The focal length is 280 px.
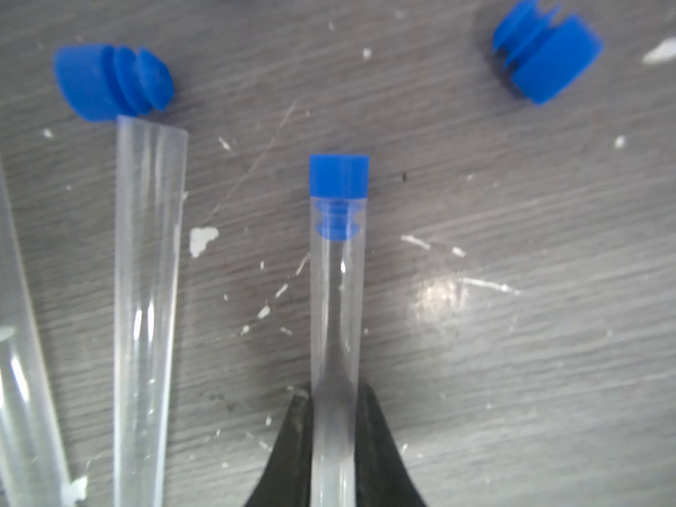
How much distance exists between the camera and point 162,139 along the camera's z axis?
75 mm

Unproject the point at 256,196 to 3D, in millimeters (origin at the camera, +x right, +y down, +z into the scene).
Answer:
(-23, -15, 80)

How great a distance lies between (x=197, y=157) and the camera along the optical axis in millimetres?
77

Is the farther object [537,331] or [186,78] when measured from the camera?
[537,331]

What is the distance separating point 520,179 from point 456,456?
0.090 m

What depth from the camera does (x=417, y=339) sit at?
0.093 m

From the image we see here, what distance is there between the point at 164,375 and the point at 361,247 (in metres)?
0.076

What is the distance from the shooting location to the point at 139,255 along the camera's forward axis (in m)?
0.083

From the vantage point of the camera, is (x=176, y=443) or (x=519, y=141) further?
(x=176, y=443)

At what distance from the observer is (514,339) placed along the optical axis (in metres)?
0.094

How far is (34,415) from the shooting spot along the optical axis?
0.094 m

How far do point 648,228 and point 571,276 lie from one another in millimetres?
24

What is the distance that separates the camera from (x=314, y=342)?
8.9 centimetres

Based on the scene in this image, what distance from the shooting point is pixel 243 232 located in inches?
3.23

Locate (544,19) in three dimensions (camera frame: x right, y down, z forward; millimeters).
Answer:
(47, -50, 66)

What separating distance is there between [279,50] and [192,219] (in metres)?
0.049

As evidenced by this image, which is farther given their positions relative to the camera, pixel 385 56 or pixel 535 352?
pixel 535 352

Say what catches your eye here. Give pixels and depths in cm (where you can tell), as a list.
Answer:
- table (529,307): 9.1 cm
- clear test tube (337,307)
- blue stopper (339,176)
